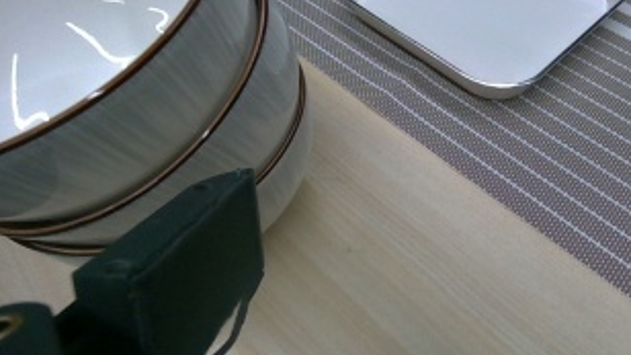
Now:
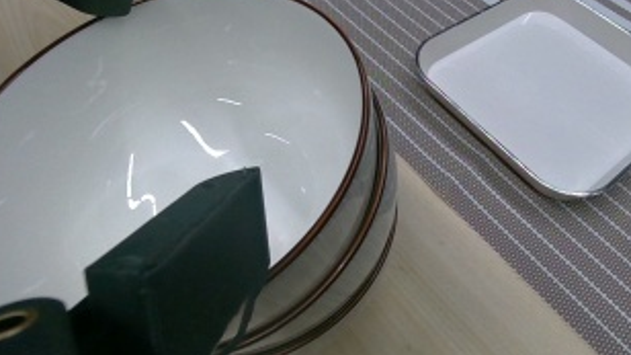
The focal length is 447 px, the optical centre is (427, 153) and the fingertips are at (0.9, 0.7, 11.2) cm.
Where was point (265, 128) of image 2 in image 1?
[158, 27]
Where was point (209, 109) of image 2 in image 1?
[96, 11]
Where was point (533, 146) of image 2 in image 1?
[465, 53]
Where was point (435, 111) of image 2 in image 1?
[367, 35]
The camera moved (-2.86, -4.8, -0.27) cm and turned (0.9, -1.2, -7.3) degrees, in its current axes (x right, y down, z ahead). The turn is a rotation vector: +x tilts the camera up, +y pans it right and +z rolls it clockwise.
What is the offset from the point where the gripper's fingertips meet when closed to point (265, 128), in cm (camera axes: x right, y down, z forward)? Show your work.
In image 1: (158, 27)
Lens distortion: small
With the camera's turn undone = (158, 27) rotated by (-0.9, 1.2, 7.3) degrees = (189, 4)
Parallax in y = 4 - 128 = -124 px
Pixels from centre = 4 - 153 = -149 px
Depth = (focal length * move down - pixels from centre * move ahead) / parallax = (447 * (-4.8) - (-149) * (-0.27)) / (-124) = (-2145.6 - 40.23) / (-124) = -2185.83 / (-124) = 17.6 cm
Right of the camera = (x - centre x) * depth / focal length = (265 - 427) * 17.6 / 447 = -6.4 cm
Down from the camera = (y - centre y) * depth / focal length = (128 - 153) * 17.6 / 447 = -1.0 cm
Offset = (right, down, depth) - fingertips = (-6.4, -1.0, 17.6) - (0.9, 0.7, 11.2) = (-7.3, -1.7, 6.4) cm
Is that point where the fingertips would close? no
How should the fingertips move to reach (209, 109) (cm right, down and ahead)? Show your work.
In image 1: (96, 11)
Lens distortion: small
With the camera's turn undone = (96, 11) rotated by (-0.9, 1.2, 7.3) degrees = (132, -19)
Parallax in y = -19 - 109 = -128 px
Pixels from centre = -19 - 153 = -172 px
Depth = (focal length * move down - pixels from centre * move ahead) / parallax = (447 * (-4.8) - (-172) * (-0.27)) / (-128) = (-2145.6 - 46.44) / (-128) = -2192.04 / (-128) = 17.1 cm
Right of the camera = (x - centre x) * depth / focal length = (209 - 427) * 17.1 / 447 = -8.3 cm
Down from the camera = (y - centre y) * depth / focal length = (109 - 153) * 17.1 / 447 = -1.7 cm
Offset = (right, down, depth) - fingertips = (-8.3, -1.7, 17.1) - (0.9, 0.7, 11.2) = (-9.2, -2.4, 5.9) cm
Is that point where the fingertips would close? no
